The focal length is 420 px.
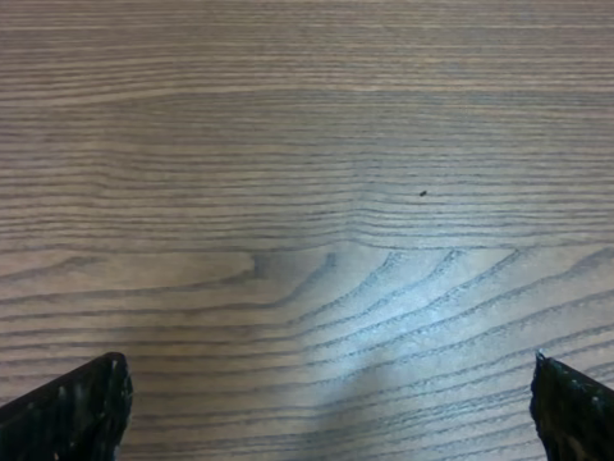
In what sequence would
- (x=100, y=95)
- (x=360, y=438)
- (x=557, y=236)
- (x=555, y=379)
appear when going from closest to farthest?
1. (x=555, y=379)
2. (x=360, y=438)
3. (x=557, y=236)
4. (x=100, y=95)

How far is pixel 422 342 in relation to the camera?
193 mm

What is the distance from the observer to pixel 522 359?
0.624 ft

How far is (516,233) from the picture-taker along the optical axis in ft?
0.676

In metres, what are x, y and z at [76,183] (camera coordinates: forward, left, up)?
(0.215, 0.115, 0.023)

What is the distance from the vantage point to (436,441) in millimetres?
182

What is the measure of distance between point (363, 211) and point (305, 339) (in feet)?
0.226

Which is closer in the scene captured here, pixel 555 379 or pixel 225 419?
pixel 555 379

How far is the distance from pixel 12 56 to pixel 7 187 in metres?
0.076

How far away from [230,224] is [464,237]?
0.118 metres

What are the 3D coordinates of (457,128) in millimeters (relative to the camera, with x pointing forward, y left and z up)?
(221, -82, 56)

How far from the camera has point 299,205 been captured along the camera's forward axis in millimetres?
211

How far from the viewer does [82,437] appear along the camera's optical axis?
0.082m

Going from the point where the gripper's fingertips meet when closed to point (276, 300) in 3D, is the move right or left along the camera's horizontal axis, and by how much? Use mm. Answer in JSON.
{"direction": "left", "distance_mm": 20}

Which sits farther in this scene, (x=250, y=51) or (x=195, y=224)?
(x=250, y=51)

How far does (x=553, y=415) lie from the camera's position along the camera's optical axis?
83mm

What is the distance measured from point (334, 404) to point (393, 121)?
14.6 cm

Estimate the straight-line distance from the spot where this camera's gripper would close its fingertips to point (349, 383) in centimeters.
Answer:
10.1

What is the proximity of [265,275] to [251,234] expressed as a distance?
0.022 m

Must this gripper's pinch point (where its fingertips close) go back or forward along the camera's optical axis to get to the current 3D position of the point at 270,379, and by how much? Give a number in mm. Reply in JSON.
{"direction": "forward", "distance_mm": 95}

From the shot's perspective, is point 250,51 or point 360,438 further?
point 250,51

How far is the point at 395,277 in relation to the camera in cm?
20.1

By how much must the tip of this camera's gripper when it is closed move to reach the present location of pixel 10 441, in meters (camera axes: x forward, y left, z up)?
(-0.030, 0.050, 0.002)

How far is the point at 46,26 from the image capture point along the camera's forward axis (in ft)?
0.789

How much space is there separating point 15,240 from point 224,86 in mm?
127

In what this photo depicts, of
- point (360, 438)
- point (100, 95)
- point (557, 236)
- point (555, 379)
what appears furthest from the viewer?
point (100, 95)

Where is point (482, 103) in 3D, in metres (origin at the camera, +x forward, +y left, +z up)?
(0.226, -0.099, 0.071)
